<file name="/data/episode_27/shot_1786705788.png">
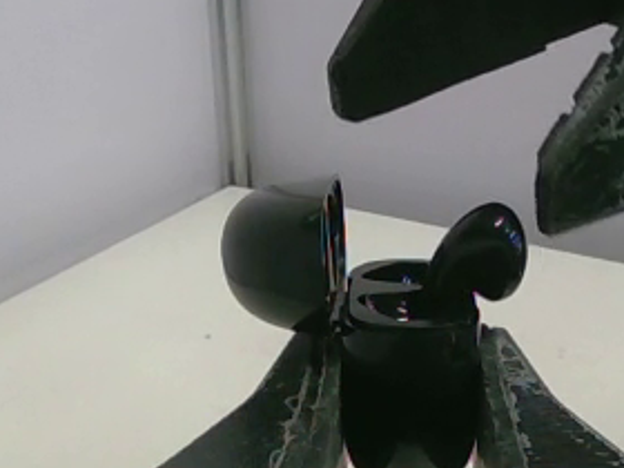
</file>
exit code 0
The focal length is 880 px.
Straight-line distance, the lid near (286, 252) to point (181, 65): 0.83 m.
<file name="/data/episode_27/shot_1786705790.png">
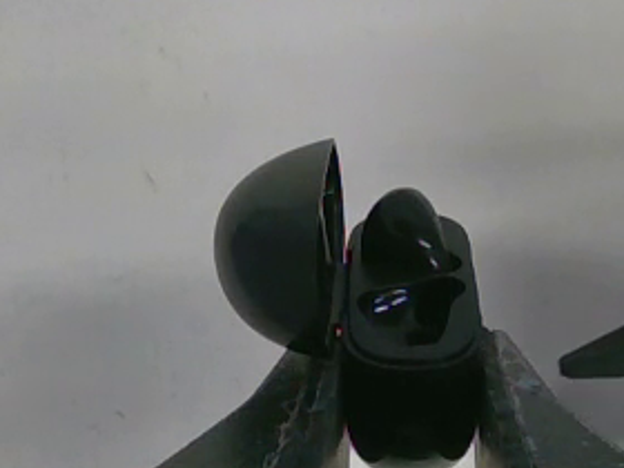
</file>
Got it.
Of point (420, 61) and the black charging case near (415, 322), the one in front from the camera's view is the black charging case near (415, 322).
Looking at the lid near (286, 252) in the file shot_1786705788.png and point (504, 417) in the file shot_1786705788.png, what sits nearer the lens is point (504, 417) in the file shot_1786705788.png.
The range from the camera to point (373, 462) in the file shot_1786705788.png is 0.12 m.
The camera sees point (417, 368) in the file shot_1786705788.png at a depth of 0.12 m.
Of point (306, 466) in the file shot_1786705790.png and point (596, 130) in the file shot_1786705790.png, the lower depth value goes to point (306, 466) in the file shot_1786705790.png.
